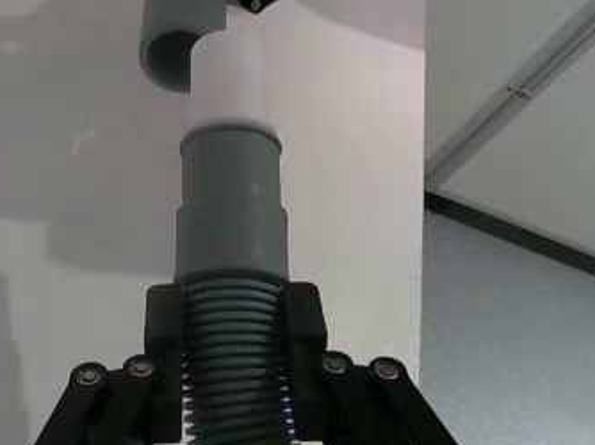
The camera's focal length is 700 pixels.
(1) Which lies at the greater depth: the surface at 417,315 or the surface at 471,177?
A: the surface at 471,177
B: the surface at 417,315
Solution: A: the surface at 471,177
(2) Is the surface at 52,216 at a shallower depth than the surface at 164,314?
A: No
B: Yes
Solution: A: No
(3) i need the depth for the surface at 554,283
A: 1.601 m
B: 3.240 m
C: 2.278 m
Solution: A: 1.601 m
